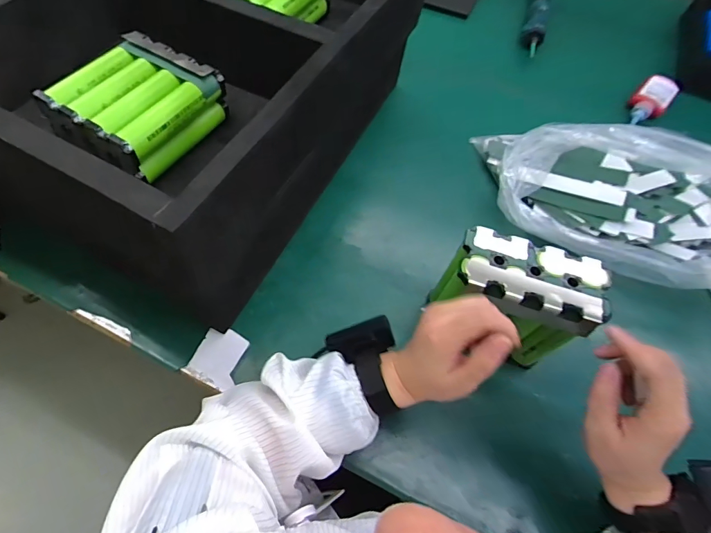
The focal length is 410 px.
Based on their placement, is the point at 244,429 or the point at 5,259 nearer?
the point at 244,429

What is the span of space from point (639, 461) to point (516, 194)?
0.345 metres

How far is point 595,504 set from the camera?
45.0cm

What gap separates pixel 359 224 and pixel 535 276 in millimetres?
475

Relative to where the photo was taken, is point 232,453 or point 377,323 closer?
point 232,453

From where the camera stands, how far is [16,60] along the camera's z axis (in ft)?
1.417

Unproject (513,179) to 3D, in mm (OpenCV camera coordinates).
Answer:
(214, -120, 599)

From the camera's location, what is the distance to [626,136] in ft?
2.066

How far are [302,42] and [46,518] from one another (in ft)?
4.232

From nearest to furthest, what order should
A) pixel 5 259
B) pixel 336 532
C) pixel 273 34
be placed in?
1. pixel 336 532
2. pixel 273 34
3. pixel 5 259

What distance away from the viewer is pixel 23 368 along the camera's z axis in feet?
3.670

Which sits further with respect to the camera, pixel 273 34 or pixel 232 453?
pixel 273 34

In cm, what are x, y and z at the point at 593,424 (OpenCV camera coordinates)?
(19.7, 13.3, 37.1)

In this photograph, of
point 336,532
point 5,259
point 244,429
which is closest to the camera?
point 336,532

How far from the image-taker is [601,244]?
60.4 centimetres

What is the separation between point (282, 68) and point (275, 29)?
38mm

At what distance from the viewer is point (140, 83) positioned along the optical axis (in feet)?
1.368

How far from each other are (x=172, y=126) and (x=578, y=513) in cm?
57.8

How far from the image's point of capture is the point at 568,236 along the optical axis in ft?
1.936

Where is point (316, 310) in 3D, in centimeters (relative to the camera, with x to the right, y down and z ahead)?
(-5.3, 5.6, 51.8)

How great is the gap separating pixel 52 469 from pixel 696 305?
1474mm

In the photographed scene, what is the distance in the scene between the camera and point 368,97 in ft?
2.024

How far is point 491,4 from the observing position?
0.920 metres
